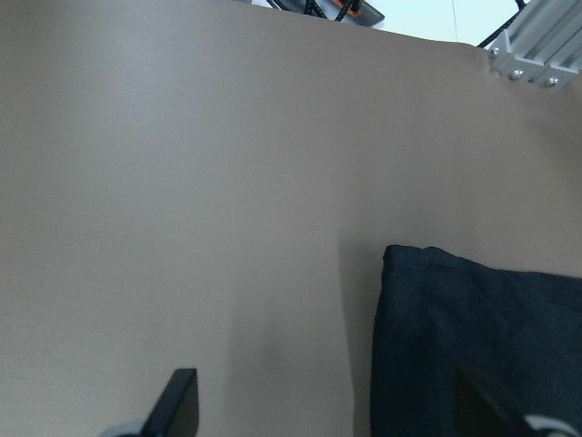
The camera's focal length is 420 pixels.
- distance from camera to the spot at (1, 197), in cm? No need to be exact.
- Around 24 centimetres.
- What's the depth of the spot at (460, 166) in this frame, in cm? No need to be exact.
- It's roughly 31 centimetres from the lens.
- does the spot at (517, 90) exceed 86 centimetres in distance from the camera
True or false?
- False
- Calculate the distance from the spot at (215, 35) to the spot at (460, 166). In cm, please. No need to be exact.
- Around 20 centimetres.
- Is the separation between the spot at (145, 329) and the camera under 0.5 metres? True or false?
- True
